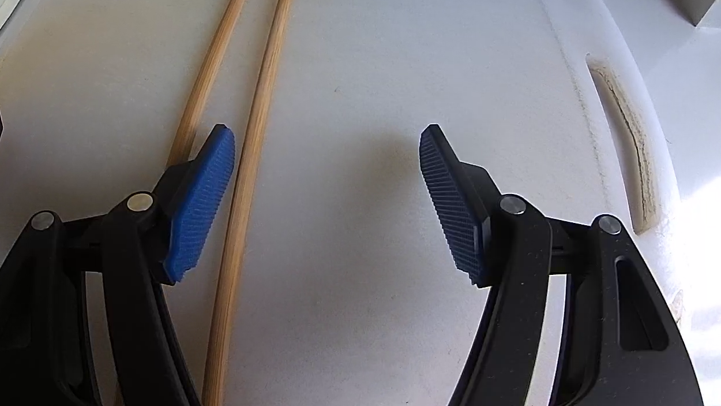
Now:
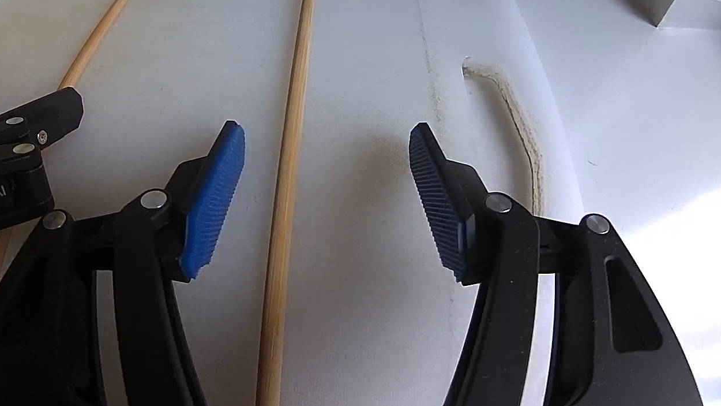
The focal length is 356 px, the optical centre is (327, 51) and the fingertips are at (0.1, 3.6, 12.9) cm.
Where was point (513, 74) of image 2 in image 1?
[616, 68]
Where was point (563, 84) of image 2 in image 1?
[647, 79]
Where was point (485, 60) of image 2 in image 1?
[598, 56]
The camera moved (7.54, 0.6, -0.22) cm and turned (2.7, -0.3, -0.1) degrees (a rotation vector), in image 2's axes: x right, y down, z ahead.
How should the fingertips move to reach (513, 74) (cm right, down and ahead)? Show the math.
In image 1: (616, 68)
Lens distortion: too large to triangulate
Depth ≈ 14.9 cm
Right of the camera ≈ 8.6 cm
Down from the camera ≈ 1.1 cm
Offset = (right, down, depth) − fingertips = (8.6, 1.1, 14.9) − (0.1, 3.6, 12.9) = (8.5, -2.5, 2.0) cm
If I closed now, would that point be between the fingertips? no
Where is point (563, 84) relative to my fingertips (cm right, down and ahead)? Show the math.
In image 1: (647, 79)
Lens distortion: too large to triangulate
Depth ≈ 15.6 cm
Right of the camera ≈ 12.3 cm
Down from the camera ≈ 1.7 cm
Offset = (right, down, depth) − fingertips = (12.3, 1.7, 15.6) − (0.1, 3.6, 12.9) = (12.2, -1.9, 2.7) cm
If I closed now, would that point be between the fingertips? no
